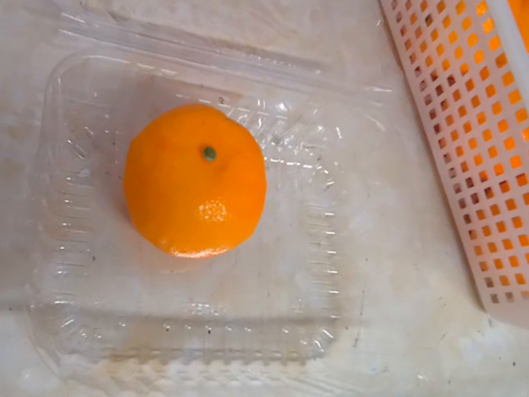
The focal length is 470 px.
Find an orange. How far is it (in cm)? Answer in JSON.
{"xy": [195, 177], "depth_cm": 21.9}
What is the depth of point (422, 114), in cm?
34.5
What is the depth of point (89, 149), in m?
0.26
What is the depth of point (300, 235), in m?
0.29
